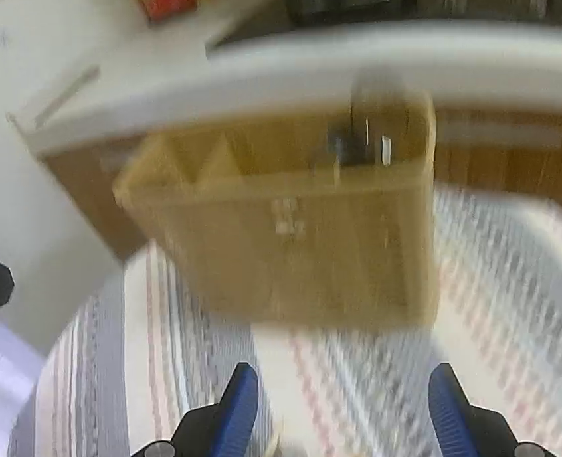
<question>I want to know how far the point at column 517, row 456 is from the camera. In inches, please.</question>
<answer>Approximately 2.5in</answer>
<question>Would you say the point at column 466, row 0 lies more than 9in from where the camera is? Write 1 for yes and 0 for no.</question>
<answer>1</answer>
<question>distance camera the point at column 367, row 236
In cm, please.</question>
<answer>Approximately 21.1cm</answer>
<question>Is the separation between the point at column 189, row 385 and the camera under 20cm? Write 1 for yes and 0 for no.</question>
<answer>0</answer>
